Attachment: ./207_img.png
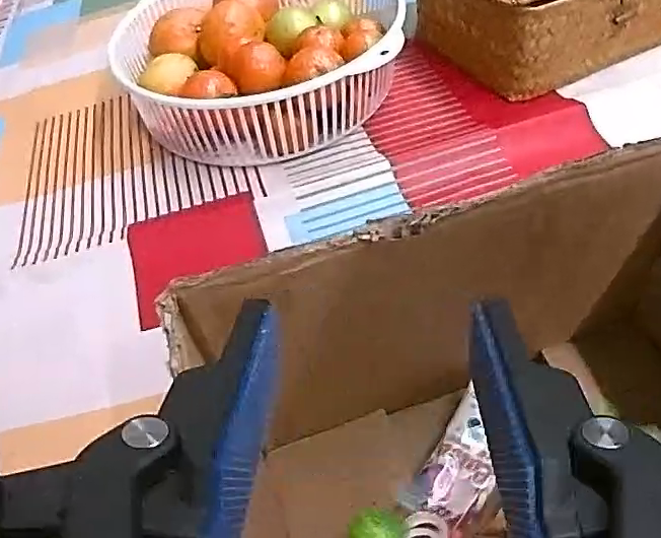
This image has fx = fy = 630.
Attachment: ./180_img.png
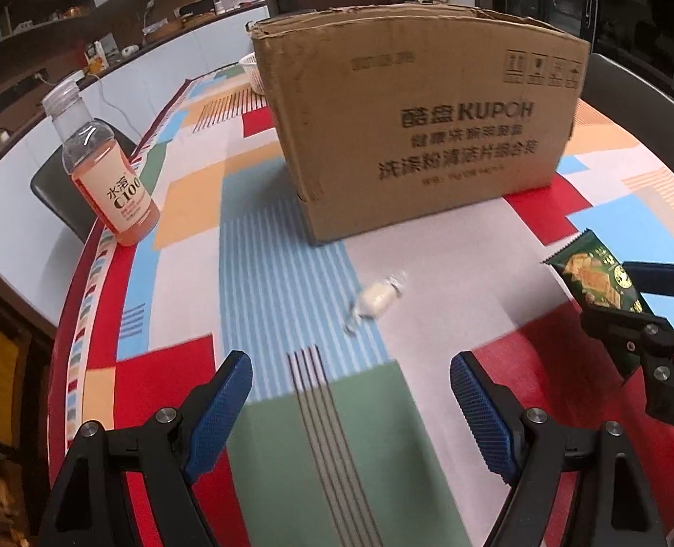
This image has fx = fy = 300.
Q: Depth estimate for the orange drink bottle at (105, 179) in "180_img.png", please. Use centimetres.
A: 22.0 cm
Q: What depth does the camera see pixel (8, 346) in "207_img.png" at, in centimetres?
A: 39.7 cm
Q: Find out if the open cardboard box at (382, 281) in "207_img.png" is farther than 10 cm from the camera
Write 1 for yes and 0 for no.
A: 1
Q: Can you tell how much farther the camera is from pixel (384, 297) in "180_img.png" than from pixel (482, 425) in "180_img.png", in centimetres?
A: 10.4 cm
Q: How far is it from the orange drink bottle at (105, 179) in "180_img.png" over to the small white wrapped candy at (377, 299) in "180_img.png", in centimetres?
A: 27.8 cm
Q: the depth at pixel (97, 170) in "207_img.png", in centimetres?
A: 51.1 cm
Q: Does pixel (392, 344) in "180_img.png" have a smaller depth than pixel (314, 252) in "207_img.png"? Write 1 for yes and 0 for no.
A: 1
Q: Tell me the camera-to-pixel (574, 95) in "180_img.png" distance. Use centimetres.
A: 14.6 cm
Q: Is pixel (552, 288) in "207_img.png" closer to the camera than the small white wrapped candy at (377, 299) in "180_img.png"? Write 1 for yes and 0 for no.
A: 0
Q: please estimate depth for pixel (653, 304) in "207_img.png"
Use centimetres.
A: 31.7 cm
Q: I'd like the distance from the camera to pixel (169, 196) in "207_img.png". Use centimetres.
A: 47.8 cm
